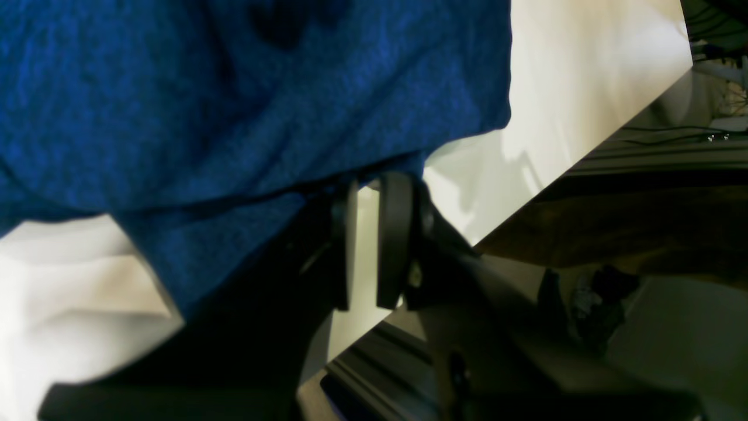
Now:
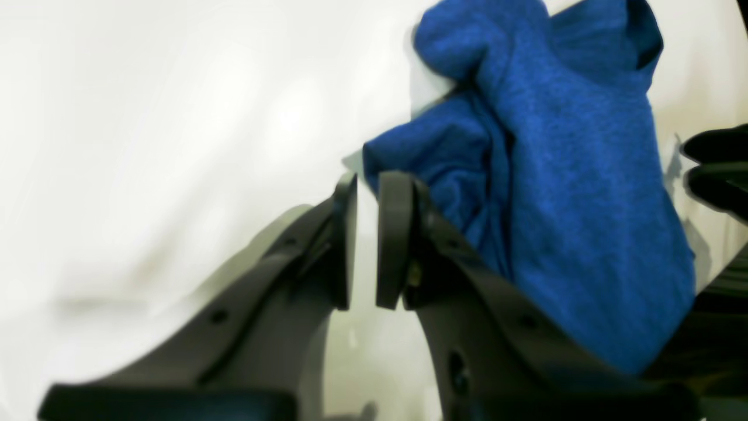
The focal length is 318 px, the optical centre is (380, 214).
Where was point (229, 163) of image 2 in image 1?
out of view
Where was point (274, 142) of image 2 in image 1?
out of view
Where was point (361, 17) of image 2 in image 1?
out of view
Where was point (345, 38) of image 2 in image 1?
out of view
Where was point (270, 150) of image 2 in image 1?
out of view
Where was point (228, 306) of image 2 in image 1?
on the gripper
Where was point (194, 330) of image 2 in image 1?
on the gripper
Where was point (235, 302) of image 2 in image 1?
on the gripper
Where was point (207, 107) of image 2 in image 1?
out of view
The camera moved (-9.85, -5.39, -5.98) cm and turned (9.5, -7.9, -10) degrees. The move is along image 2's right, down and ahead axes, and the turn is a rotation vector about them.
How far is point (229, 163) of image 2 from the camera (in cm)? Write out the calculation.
Match in image 1: out of view, so can't triangulate
Depth by eye: about 13.0 cm
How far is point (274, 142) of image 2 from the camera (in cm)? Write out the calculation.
Match in image 1: out of view, so can't triangulate
Depth by eye: about 13.8 cm
